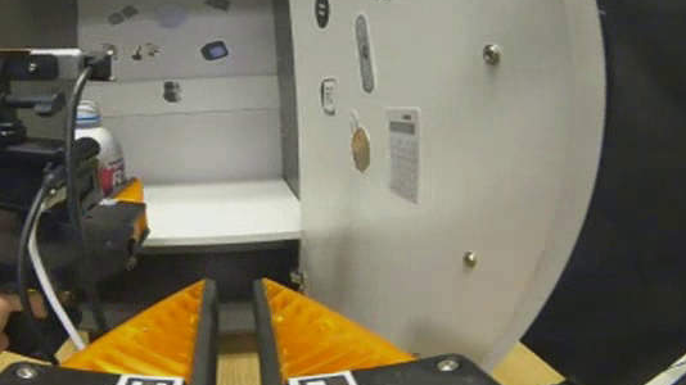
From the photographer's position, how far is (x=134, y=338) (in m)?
0.095

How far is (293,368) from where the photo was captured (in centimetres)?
9.2

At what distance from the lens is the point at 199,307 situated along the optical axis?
0.122 metres

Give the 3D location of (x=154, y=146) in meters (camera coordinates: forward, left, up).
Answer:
(0.689, 0.362, 0.097)

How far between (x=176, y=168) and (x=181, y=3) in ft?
1.228

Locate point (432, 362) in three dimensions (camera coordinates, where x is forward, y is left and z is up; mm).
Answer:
(86, -26, -48)

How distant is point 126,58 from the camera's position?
23.42 inches

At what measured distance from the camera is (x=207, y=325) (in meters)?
0.110

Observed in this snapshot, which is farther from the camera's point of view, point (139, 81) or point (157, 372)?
point (139, 81)

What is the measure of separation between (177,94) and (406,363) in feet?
2.343

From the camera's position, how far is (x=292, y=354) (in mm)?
100

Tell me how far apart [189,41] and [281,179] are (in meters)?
0.362

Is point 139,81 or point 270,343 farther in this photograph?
point 139,81

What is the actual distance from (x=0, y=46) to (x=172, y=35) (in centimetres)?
37.6

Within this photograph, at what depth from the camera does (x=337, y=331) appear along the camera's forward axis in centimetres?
11.5

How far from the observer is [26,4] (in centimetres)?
31.5
